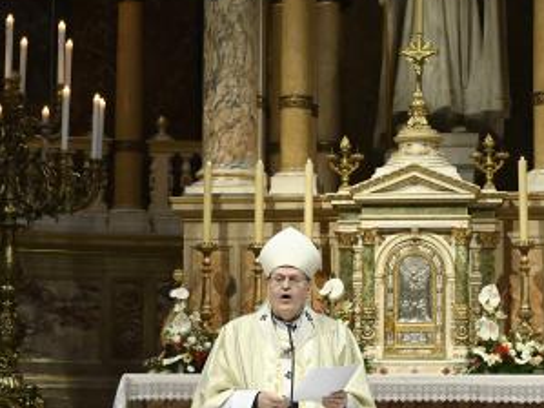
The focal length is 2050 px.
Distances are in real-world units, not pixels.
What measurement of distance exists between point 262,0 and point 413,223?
2380mm

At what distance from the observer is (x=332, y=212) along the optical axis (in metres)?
14.4

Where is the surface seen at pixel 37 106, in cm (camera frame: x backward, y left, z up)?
(-1878, 215, 89)

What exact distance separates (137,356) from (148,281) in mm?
675

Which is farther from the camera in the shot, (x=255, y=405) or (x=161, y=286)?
(x=161, y=286)

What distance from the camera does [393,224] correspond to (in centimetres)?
1353

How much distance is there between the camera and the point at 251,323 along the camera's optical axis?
26.7ft

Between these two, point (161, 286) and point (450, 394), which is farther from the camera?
point (161, 286)

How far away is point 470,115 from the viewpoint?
1491 centimetres

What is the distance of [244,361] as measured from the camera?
26.3 ft

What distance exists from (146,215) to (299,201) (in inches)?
168

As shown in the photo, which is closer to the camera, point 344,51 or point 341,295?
point 341,295

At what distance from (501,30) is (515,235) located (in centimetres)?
167

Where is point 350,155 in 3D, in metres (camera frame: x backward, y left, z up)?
(-14.21, -0.54, 0.33)

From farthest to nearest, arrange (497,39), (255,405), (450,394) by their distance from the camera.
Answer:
(497,39) → (450,394) → (255,405)

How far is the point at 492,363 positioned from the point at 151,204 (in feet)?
20.2

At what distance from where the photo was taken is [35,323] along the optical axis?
18.3m

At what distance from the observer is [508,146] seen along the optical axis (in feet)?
56.4

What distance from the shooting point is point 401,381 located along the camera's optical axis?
12628 mm

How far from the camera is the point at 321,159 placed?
1593 centimetres

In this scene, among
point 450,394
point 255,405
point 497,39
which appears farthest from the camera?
point 497,39

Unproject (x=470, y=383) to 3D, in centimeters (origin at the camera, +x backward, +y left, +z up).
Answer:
(-1268, -122, -111)

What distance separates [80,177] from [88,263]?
379cm
